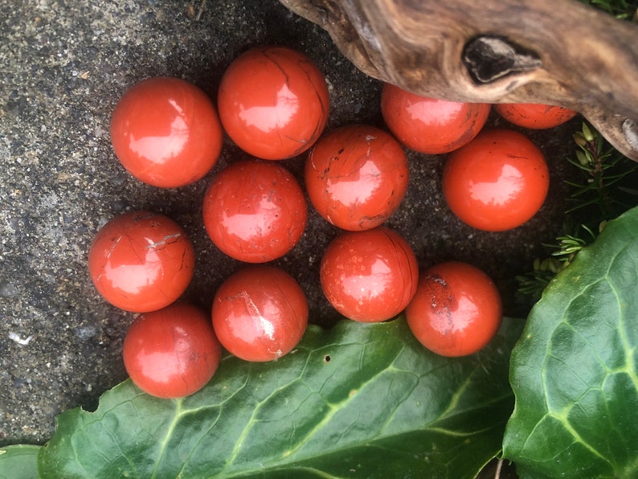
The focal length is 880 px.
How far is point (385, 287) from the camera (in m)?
0.171
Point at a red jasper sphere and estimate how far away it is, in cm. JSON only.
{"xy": [273, 102], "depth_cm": 15.7}
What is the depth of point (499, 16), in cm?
14.5
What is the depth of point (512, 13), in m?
0.144
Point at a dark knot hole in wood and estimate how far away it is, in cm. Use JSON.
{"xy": [496, 58], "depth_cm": 14.6}
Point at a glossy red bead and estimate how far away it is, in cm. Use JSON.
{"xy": [166, 132], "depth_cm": 15.9}
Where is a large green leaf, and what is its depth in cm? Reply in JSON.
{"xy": [304, 415], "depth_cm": 19.0}
